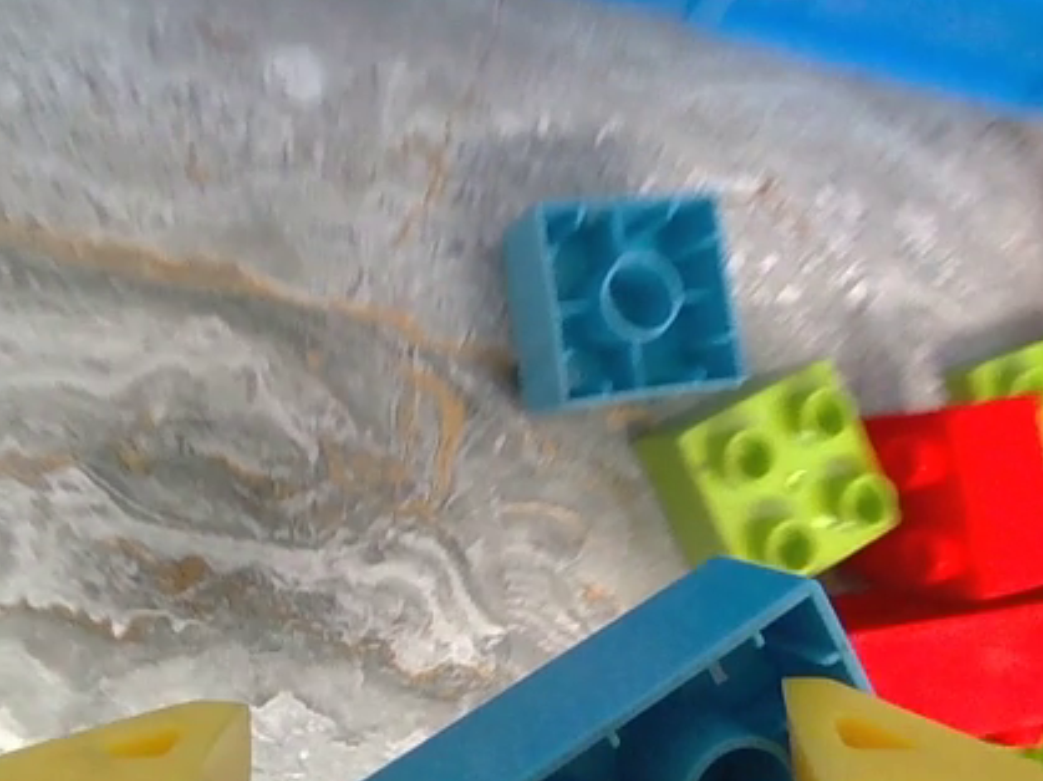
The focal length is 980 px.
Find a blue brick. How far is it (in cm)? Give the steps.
Pixel: (621, 304)
Endpoints: (510, 311), (725, 285)
Size in the image = sqrt((725 - 510)^2 + (311 - 285)^2) = 217 px
Actual size ≈ 3.5 cm
Depth = focal length * actual size / size in the image = 980 * 3.5 / 217 = 15.8 cm
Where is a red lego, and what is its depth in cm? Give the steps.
Pixel: (979, 536)
Endpoints: (938, 410), (964, 600)
Size in the image = sqrt((964 - 938)^2 + (600 - 410)^2) = 192 px
Actual size ≈ 3.1 cm
Depth = focal length * actual size / size in the image = 980 * 3.1 / 192 = 15.8 cm
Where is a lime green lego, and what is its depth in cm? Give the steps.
Pixel: (775, 481)
Endpoints: (675, 528), (867, 440)
Size in the image = sqrt((867 - 675)^2 + (528 - 440)^2) = 211 px
Actual size ≈ 3.6 cm
Depth = focal length * actual size / size in the image = 980 * 3.6 / 211 = 16.7 cm
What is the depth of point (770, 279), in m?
0.187
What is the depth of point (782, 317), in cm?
18.7
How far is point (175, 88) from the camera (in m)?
0.160
